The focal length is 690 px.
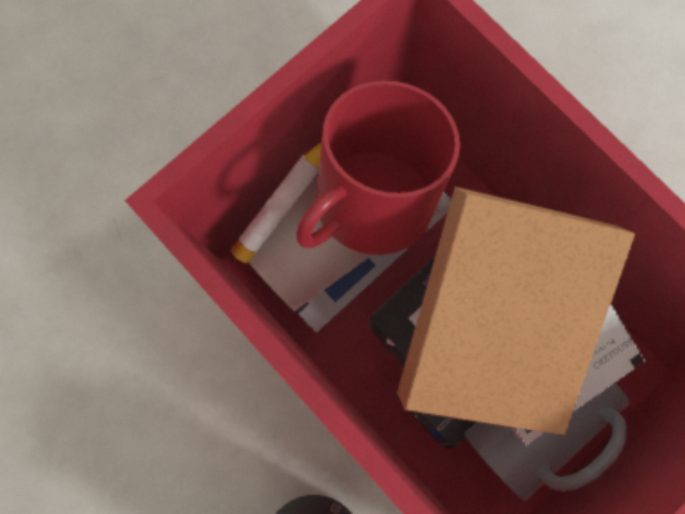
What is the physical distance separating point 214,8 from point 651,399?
56.5 cm

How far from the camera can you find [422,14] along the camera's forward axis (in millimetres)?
509

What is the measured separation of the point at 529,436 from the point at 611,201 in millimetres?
176

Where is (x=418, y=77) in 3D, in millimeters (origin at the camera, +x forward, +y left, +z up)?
(604, -66, 156)

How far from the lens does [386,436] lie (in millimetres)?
622

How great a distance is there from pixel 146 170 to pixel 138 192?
247 millimetres

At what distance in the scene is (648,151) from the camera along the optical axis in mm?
665

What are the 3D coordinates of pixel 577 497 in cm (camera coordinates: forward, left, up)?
(54.3, -18.8, -19.2)

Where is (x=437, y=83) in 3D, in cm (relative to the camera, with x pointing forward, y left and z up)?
(57.9, -8.0, 14.5)

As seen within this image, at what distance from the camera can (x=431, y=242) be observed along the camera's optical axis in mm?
654

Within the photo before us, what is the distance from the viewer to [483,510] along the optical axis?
605mm

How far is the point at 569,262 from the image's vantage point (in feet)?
1.410

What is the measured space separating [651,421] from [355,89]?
358 mm

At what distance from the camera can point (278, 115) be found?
48.4 cm

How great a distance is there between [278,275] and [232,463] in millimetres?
201

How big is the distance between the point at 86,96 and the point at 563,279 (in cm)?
50.8

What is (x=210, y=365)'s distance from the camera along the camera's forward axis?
644 millimetres

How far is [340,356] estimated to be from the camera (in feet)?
2.091
